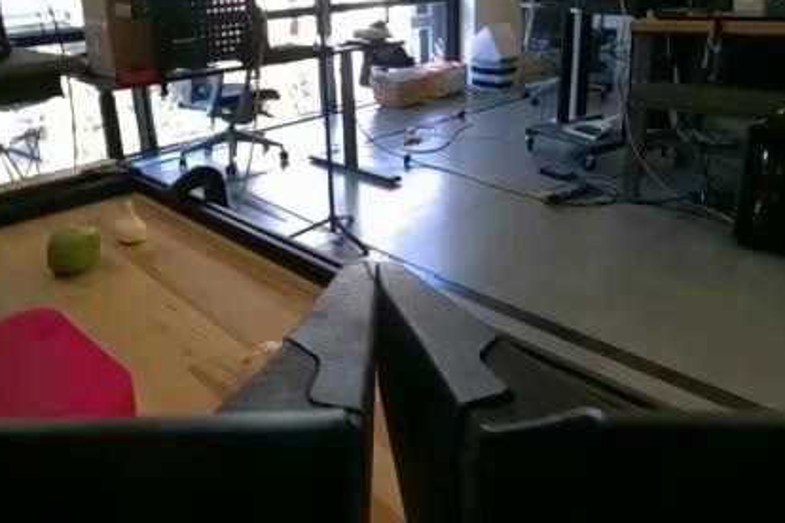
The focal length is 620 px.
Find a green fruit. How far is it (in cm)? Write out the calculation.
Location: (74, 245)
Endpoints: (48, 251), (99, 251)
Span in the image = 99 - 48 = 51 px
Real span: about 4.5 cm
Depth = focal length * real span / span in the image = 620 * 4.5 / 51 = 54.7 cm
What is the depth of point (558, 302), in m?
2.11
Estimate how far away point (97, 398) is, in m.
0.30
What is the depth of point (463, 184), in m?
3.30
